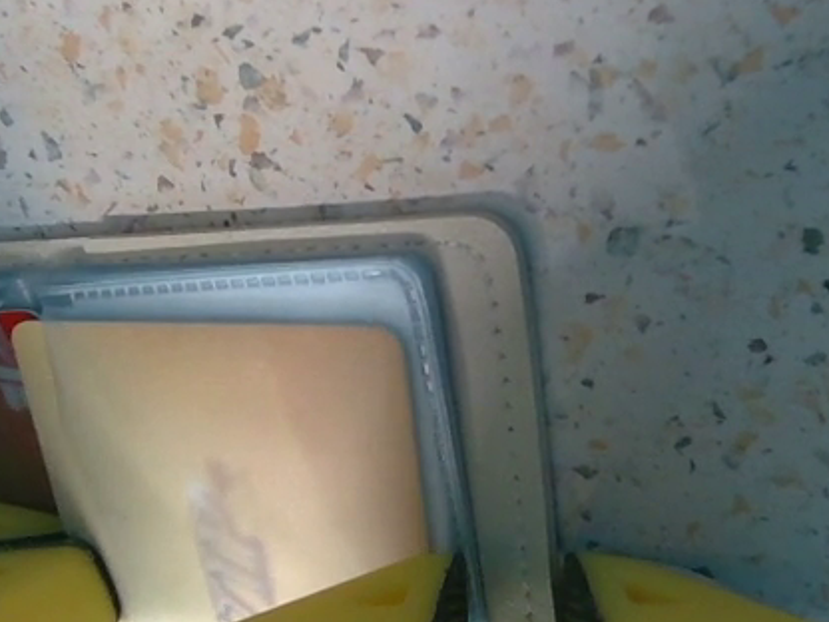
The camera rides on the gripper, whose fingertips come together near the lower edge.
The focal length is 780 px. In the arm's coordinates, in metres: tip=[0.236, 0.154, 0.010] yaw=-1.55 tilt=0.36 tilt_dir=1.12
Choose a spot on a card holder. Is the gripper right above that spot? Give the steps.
Card holder: pixel (513, 415)
Where the gripper would land: (519, 583)
Offset right in the picture ≈ -0.001 m
Offset up in the picture ≈ 0.022 m
Picture right, in the arm's axes = (cos(yaw), sin(yaw)) = (cos(-1.55), sin(-1.55)) = (0.021, -1.000)
Picture up, in the arm's axes = (-sin(yaw), cos(yaw)) = (1.000, 0.021)
Move = offset right × picture right + offset up × picture up = -0.001 × (0.021, -1.000) + 0.022 × (1.000, 0.021) = (0.022, 0.001) m
Target = tip + move = (0.236, 0.154) + (0.022, 0.001) = (0.258, 0.155) m
Distance to move = √(0.022² + 0.001²) = 0.022 m
Lined up (within 0.02 m)? 0.022 ≥ 0.02, so no
